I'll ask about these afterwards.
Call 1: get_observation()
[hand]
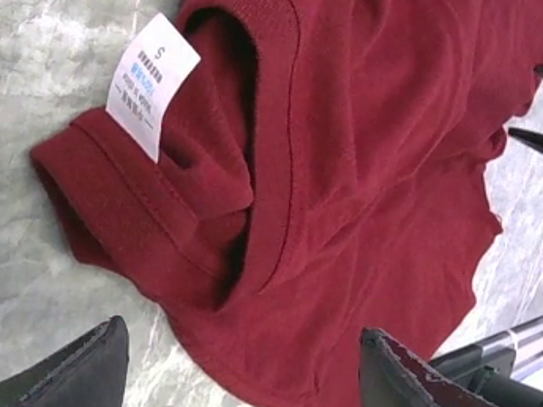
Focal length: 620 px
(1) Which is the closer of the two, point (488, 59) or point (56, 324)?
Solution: Comparing point (488, 59) and point (56, 324), the smaller distance from the camera belongs to point (56, 324).
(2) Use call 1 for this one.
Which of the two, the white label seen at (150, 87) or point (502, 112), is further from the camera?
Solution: Comparing point (502, 112) and the white label seen at (150, 87), the more distant object is point (502, 112).
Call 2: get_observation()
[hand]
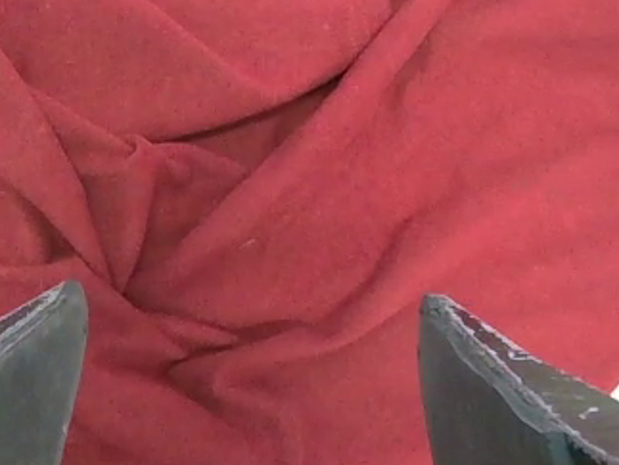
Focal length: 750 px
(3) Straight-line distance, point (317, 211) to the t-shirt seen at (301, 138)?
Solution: distance from point (317, 211) to the t-shirt seen at (301, 138) is roughly 3.2 centimeters
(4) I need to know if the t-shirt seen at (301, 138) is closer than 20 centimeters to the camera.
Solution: No.
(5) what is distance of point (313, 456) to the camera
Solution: Measured from the camera, point (313, 456) is 31.5 centimeters away.
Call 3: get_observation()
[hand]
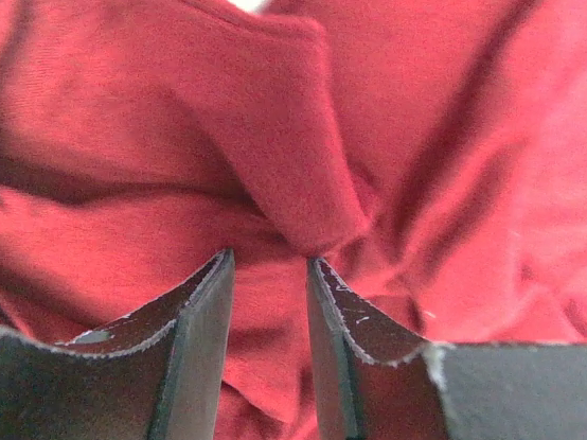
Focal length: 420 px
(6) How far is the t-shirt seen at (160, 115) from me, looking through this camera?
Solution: The camera is separated from the t-shirt seen at (160, 115) by 11.4 centimeters.
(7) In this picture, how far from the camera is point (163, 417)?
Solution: The image puts point (163, 417) at a depth of 7.0 centimeters.
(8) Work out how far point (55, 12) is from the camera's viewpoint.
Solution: The estimated depth of point (55, 12) from the camera is 9.4 centimeters.
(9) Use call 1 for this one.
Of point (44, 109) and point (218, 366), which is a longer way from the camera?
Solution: For point (44, 109) versus point (218, 366), the deeper object is point (218, 366).
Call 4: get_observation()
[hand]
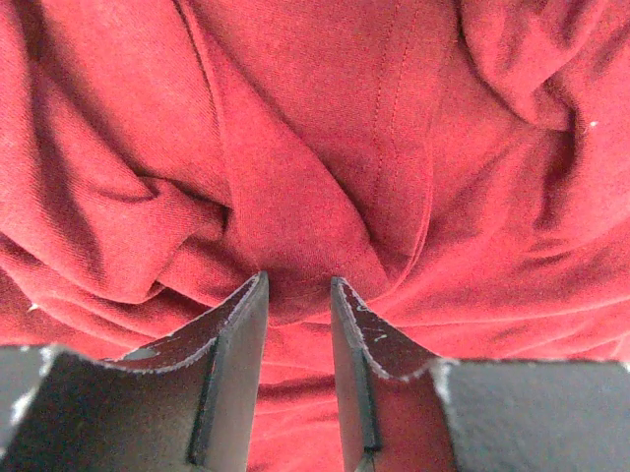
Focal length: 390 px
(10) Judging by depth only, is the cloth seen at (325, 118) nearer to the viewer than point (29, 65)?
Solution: No.
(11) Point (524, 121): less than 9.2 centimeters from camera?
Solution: No.
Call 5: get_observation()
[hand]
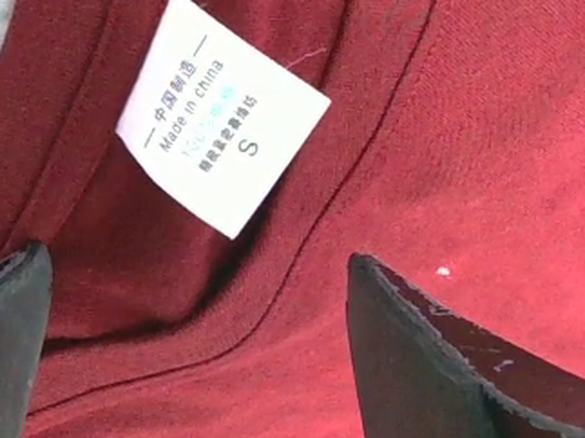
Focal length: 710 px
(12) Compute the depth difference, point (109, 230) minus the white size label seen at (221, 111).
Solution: From the camera, point (109, 230) is more distant than the white size label seen at (221, 111) by 2.4 centimeters.
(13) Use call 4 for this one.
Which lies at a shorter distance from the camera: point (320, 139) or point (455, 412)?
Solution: Comparing point (320, 139) and point (455, 412), the smaller distance from the camera belongs to point (455, 412).
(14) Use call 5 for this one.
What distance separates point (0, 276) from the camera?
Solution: Measured from the camera, point (0, 276) is 12.1 centimeters away.
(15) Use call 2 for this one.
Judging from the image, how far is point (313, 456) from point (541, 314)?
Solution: The straight-line distance between point (313, 456) and point (541, 314) is 12.3 centimeters.
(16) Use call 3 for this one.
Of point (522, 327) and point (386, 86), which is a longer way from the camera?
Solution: Of point (522, 327) and point (386, 86), the more remote from the camera is point (522, 327).
